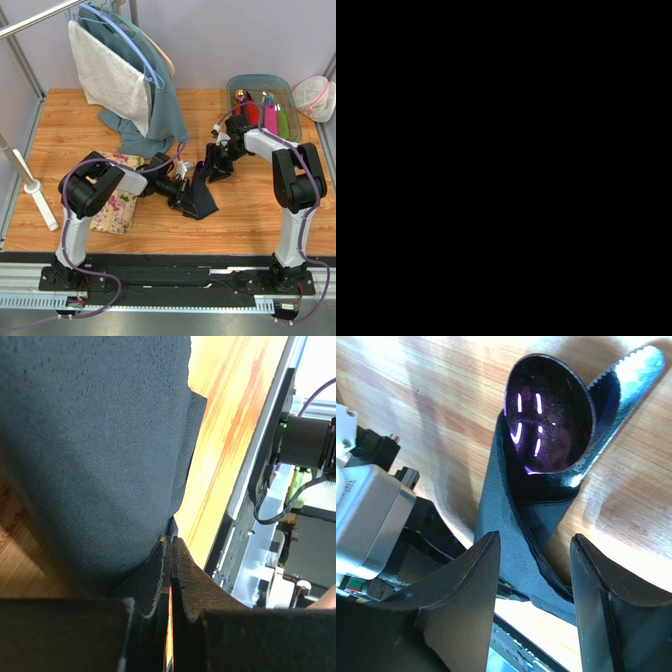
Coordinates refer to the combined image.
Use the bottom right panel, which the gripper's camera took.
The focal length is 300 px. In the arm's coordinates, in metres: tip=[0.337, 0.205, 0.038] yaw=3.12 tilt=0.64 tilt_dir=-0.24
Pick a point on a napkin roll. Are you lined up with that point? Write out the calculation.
Napkin roll: pixel (517, 514)
Spot straight below the gripper: (555, 514)
Offset right in the picture ≈ -0.021 m
Offset up in the picture ≈ -0.008 m
Picture right, in the arm's axes = (cos(yaw), sin(yaw)) = (cos(3.12), sin(3.12)) = (-1.000, 0.022)
Picture up, in the arm's axes = (-sin(yaw), cos(yaw)) = (-0.022, -1.000)
Move = offset right * picture right + offset up * picture up = -0.021 * (-1.000, 0.022) + (-0.008) * (-0.022, -1.000) = (0.021, 0.008) m
Target = tip + move = (0.337, 0.205) + (0.021, 0.008) = (0.358, 0.213) m
Length of the move = sqrt(0.021^2 + 0.008^2) = 0.022 m
Lined up (within 0.02 m)? 0.022 >= 0.02, so no
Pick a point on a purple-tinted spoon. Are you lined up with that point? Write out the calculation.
Purple-tinted spoon: pixel (548, 413)
Spot straight below the gripper: (555, 514)
Offset right in the picture ≈ -0.002 m
Offset up in the picture ≈ 0.059 m
Picture right, in the arm's axes = (cos(yaw), sin(yaw)) = (cos(3.12), sin(3.12)) = (-1.000, 0.022)
Picture up, in the arm's axes = (-sin(yaw), cos(yaw)) = (-0.022, -1.000)
Move = offset right * picture right + offset up * picture up = -0.002 * (-1.000, 0.022) + 0.059 * (-0.022, -1.000) = (0.001, -0.059) m
Target = tip + move = (0.337, 0.205) + (0.001, -0.059) = (0.338, 0.146) m
Length of the move = sqrt(0.001^2 + (-0.059)^2) = 0.059 m
Lined up (within 0.02 m)? 0.059 >= 0.02, so no
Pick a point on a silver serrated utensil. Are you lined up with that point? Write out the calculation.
Silver serrated utensil: pixel (630, 372)
Spot straight below the gripper: (555, 514)
Offset right in the picture ≈ 0.026 m
Offset up in the picture ≈ 0.080 m
Picture right, in the arm's axes = (cos(yaw), sin(yaw)) = (cos(3.12), sin(3.12)) = (-1.000, 0.022)
Picture up, in the arm's axes = (-sin(yaw), cos(yaw)) = (-0.022, -1.000)
Move = offset right * picture right + offset up * picture up = 0.026 * (-1.000, 0.022) + 0.080 * (-0.022, -1.000) = (-0.028, -0.079) m
Target = tip + move = (0.337, 0.205) + (-0.028, -0.079) = (0.309, 0.126) m
Length of the move = sqrt((-0.028)^2 + (-0.079)^2) = 0.084 m
Lined up (within 0.02 m)? 0.084 >= 0.02, so no
